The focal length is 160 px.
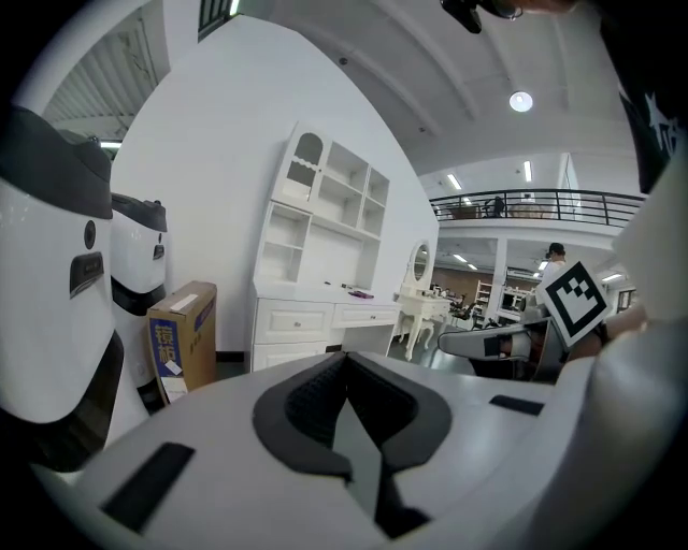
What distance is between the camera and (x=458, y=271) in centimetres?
634.3

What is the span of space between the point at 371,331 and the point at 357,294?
45.6 centimetres

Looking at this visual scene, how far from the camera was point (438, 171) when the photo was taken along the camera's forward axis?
3.73m

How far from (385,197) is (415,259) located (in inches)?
48.34

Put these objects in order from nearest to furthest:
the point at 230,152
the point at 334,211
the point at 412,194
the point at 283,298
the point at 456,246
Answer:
the point at 283,298
the point at 230,152
the point at 334,211
the point at 412,194
the point at 456,246

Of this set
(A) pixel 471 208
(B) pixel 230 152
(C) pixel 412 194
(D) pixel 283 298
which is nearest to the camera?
(D) pixel 283 298

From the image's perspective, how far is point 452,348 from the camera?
0.15 meters

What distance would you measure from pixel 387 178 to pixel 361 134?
0.64 m

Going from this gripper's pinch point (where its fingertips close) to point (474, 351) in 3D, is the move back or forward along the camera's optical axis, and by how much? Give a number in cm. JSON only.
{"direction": "forward", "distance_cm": 2.3}

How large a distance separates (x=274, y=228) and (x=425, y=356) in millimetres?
2323

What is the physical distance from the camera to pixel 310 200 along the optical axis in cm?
102.2

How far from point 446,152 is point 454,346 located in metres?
5.57

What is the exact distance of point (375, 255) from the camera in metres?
1.49

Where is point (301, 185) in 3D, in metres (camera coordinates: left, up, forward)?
(0.294, 0.625, 1.021)

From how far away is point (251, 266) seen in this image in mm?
1075

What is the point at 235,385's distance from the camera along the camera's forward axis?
6.1 cm

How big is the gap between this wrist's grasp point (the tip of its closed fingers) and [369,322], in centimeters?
95.1

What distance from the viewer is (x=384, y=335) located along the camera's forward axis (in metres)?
1.25

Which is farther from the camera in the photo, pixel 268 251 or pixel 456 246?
pixel 456 246

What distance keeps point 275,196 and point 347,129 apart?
1185mm

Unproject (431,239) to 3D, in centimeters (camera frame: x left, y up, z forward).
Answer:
(-146.7, 61.0, 249.8)

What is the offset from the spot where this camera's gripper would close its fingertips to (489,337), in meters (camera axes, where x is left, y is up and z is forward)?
(-0.136, -0.009, 0.013)

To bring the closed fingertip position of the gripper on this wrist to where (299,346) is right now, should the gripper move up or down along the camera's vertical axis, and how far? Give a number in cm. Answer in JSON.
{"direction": "down", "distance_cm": 30.5}

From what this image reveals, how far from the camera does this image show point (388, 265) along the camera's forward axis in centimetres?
191.6

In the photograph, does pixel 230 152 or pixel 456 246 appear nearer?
pixel 230 152

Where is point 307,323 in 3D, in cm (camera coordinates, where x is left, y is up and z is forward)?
(17.8, -24.1, 77.4)

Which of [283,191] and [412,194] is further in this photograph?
[412,194]
